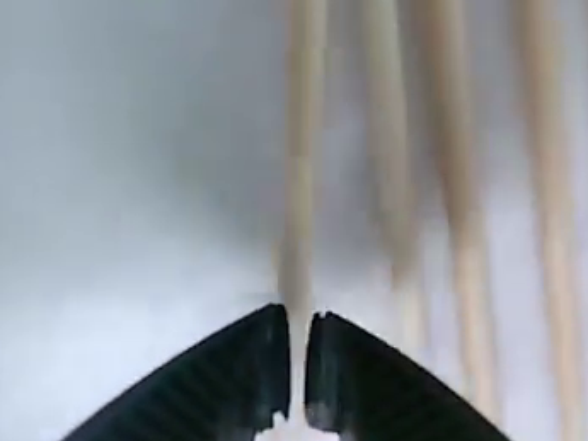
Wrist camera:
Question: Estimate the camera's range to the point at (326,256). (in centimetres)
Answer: 14.4

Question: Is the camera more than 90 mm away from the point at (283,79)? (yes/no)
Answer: yes

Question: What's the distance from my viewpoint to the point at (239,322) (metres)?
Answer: 0.128

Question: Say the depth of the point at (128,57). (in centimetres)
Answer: 13.1

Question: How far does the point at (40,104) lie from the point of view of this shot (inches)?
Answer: 5.2

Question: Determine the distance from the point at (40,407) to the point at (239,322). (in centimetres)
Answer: 5.0

